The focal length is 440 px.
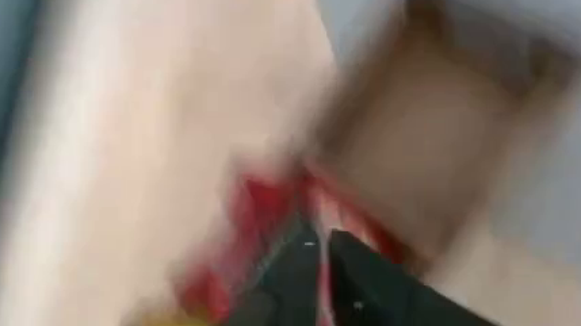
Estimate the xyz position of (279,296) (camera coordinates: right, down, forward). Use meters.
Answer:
(-0.002, 0.021, 0.070)

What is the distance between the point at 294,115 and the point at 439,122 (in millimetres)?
72

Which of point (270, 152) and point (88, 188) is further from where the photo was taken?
point (88, 188)

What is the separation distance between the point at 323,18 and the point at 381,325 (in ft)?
0.64

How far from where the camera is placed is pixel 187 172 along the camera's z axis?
0.25 metres

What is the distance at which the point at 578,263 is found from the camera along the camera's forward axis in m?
0.18

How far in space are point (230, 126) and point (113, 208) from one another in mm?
92

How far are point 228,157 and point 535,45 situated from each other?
0.517 feet

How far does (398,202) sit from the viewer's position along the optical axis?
0.21 m

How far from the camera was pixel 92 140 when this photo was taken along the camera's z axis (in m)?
0.28

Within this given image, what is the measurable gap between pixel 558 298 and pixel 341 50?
0.15 meters

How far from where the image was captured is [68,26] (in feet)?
0.95

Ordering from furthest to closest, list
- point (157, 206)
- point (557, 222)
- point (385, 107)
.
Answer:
point (157, 206), point (385, 107), point (557, 222)

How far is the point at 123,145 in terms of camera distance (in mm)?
267

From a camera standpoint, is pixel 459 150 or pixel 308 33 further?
pixel 308 33

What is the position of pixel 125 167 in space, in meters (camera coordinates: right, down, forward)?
(-0.101, 0.002, 0.265)

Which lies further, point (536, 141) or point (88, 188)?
point (88, 188)

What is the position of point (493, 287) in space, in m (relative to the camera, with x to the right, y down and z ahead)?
(0.088, 0.054, 0.193)

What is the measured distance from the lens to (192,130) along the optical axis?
0.25 m

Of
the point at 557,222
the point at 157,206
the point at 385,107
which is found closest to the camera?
the point at 557,222

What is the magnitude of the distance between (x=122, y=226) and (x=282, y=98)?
0.408ft

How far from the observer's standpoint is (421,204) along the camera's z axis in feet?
0.67

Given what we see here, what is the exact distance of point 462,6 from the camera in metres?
0.21
